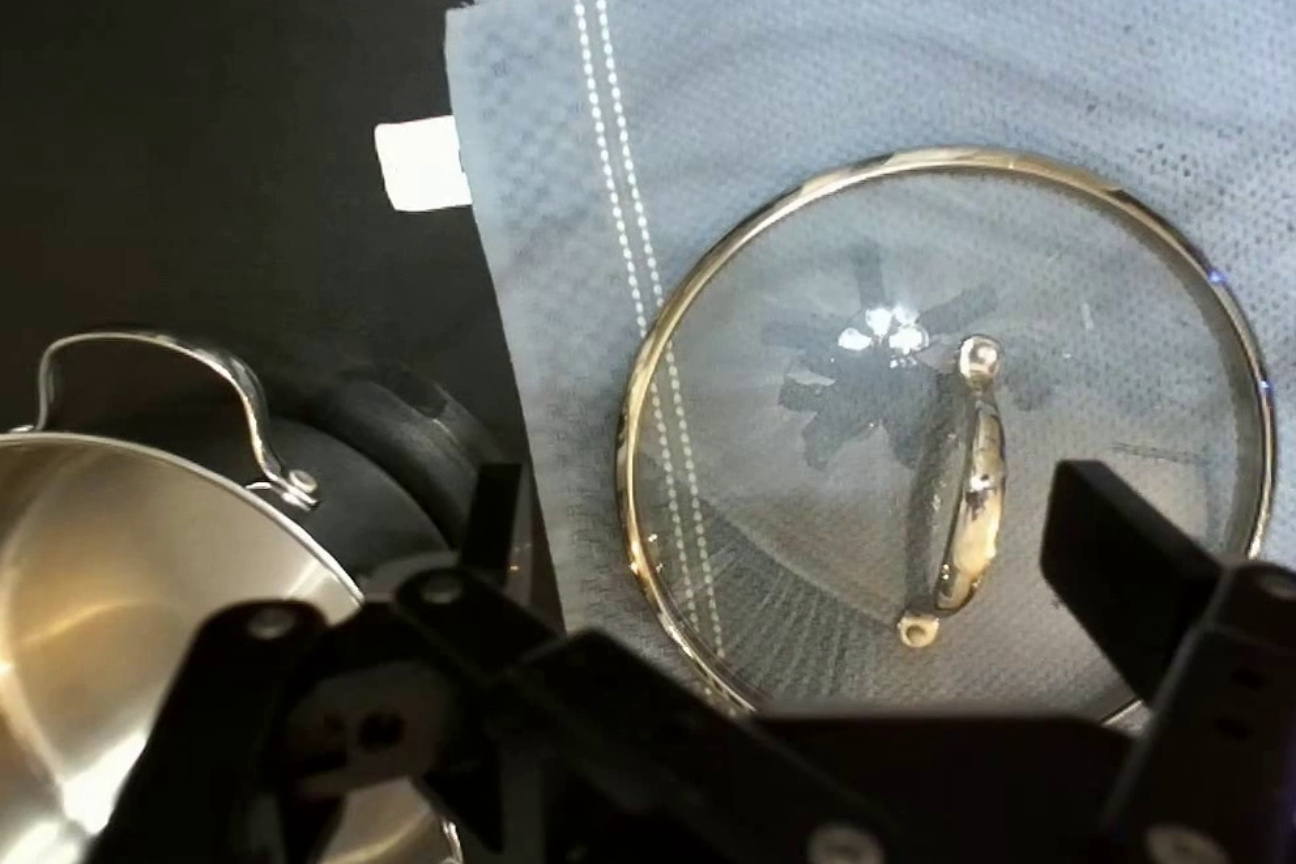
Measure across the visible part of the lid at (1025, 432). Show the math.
Physical size ~ 24.2 cm
Edges: (625, 419), (1273, 441)
Size in pixels = sqrt((1273 - 625)**2 + (441 - 419)**2) = 648 px
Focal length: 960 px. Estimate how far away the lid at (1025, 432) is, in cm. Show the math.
Depth = focal length * physical size / size in pixels = 960 * 24.2 / 648 = 35.9 cm
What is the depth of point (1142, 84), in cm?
34.9
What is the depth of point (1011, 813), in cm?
8.3
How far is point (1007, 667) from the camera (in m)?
0.39
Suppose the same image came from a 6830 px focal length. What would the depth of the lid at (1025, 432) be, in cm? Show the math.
Depth = focal length * physical size / size in pixels = 6830 * 24.2 / 648 = 255.1 cm
